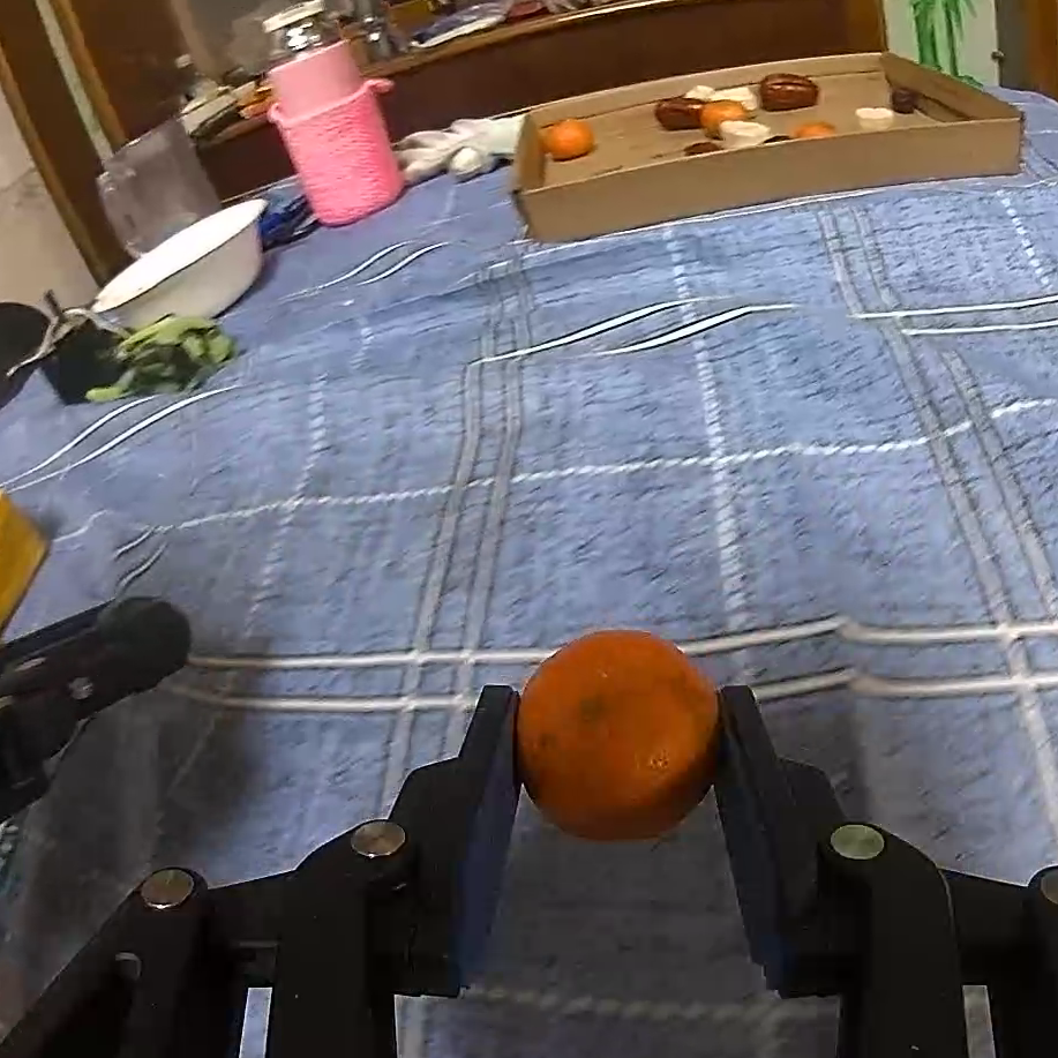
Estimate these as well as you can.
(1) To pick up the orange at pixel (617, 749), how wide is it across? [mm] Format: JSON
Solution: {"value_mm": 31}
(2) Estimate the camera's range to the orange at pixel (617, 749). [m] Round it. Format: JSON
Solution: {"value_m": 0.10}
